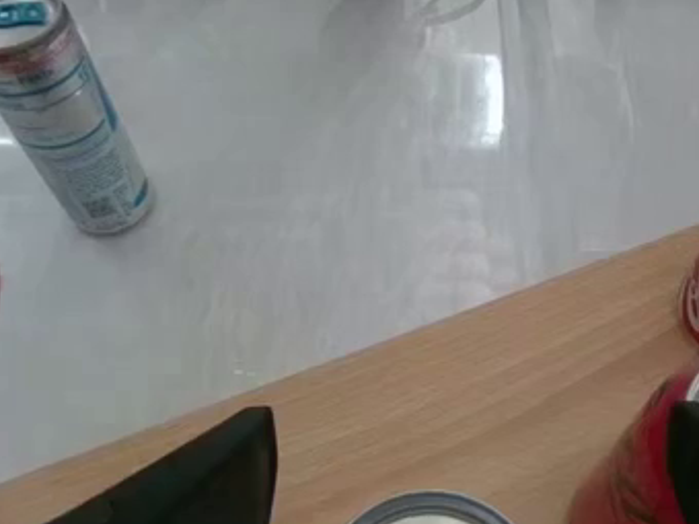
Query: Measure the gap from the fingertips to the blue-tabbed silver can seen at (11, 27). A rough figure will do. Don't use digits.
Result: thirty-one centimetres
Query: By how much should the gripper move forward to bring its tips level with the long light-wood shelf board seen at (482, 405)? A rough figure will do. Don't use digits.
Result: eighteen centimetres
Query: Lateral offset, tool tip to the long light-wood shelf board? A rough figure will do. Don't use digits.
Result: two centimetres to the right
